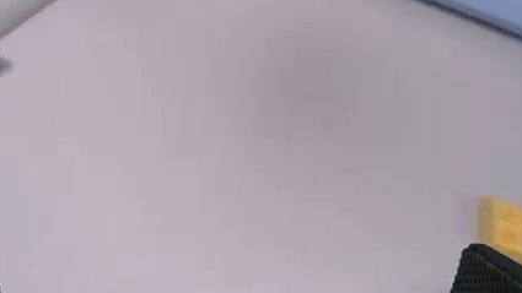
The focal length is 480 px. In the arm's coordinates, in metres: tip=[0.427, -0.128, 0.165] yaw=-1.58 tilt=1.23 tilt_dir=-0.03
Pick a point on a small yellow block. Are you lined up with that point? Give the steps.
Small yellow block: at (514, 231)
Where the gripper would land if lowered straight down: below the picture
Gap right in the picture ≈ 0.205 m
Gap up in the picture ≈ 0.120 m
Picture right, in the arm's axes = (cos(yaw), sin(yaw)) = (cos(-1.58), sin(-1.58)) = (-0.009, -1.000)
Picture up, in the arm's axes = (-sin(yaw), cos(yaw)) = (1.000, -0.009)
Move = gap right × picture right + gap up × picture up = 0.205 × (-0.009, -1.000) + 0.120 × (1.000, -0.009) = (0.118, -0.206) m
New position = tip + move = (0.427, -0.128) + (0.118, -0.206) = (0.545, -0.334) m
Distance to move = √(0.118² + (-0.206)²) = 0.237 m
Lined up (within 0.02 m)? 0.237 ≥ 0.02, so no
